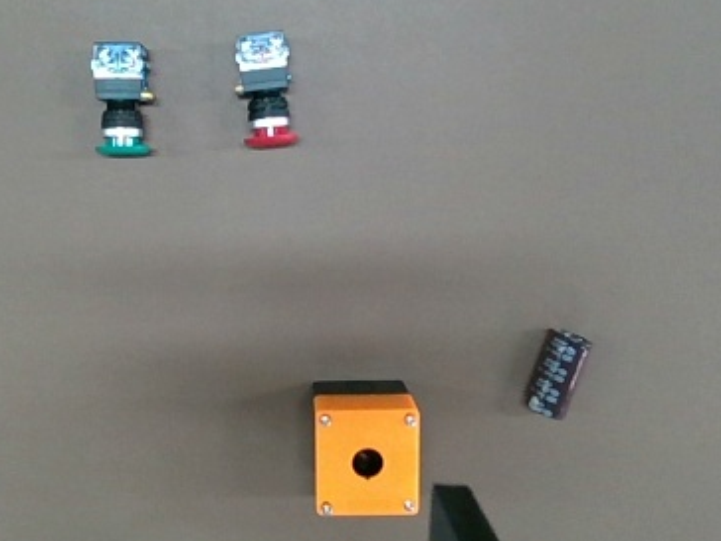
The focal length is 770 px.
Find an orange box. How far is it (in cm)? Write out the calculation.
Pixel: (367, 421)
Edges: (366, 381), (366, 514)
Span in the image = 514 - 381 = 133 px
True span ≈ 9.4 cm
Depth = focal length · true span / span in the image = 770 · 9.4 / 133 = 54.4 cm
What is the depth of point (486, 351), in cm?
58.3
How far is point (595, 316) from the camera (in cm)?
57.7
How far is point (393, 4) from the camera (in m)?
0.550
